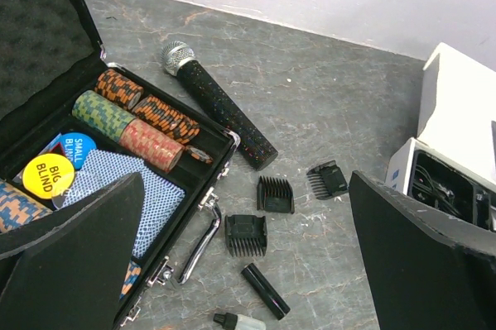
(1) Going 10 centimetres along the direction the fingers point: short of the black case seen at <0, 57> still? Reply YES or NO.
Solution: YES
(2) Going 20 centimetres along the direction the fingers point: short of the black microphone seen at <182, 67> still? Reply YES or NO.
Solution: YES
(3) Going 8 centimetres along the direction the fingers point: short of the comb attachment seen at <246, 227> still? Reply YES or NO.
Solution: YES
(4) Going 1.8 centimetres along the direction the fingers point: short of the black tube seen at <272, 300> still? Reply YES or NO.
Solution: YES
